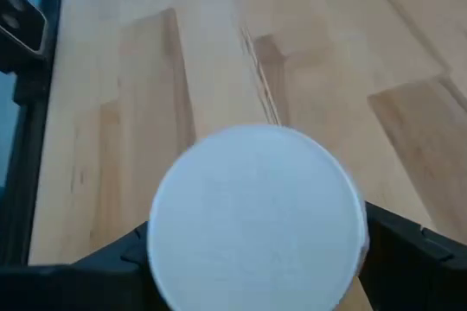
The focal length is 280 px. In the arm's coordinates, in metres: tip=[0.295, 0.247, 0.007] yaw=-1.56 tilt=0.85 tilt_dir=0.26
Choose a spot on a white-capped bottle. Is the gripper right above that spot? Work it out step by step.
White-capped bottle: pixel (255, 216)
Spot straight below the gripper: (275, 203)
Error right in the picture: about 0.004 m
Error up in the picture: about -0.016 m
Picture right, in the arm's axes = (cos(yaw), sin(yaw)) = (cos(-1.56), sin(-1.56)) = (0.011, -1.000)
Picture up, in the arm's axes = (-sin(yaw), cos(yaw)) = (1.000, 0.011)
Move = error right * picture right + error up * picture up = 0.004 * (0.011, -1.000) + (-0.016) * (1.000, 0.011) = (-0.016, -0.004) m
New position = tip + move = (0.295, 0.247) + (-0.016, -0.004) = (0.279, 0.243) m
Length of the move = sqrt((-0.016)^2 + (-0.004)^2) = 0.016 m
Lined up (within 0.02 m)? 0.016 < 0.02, so yes
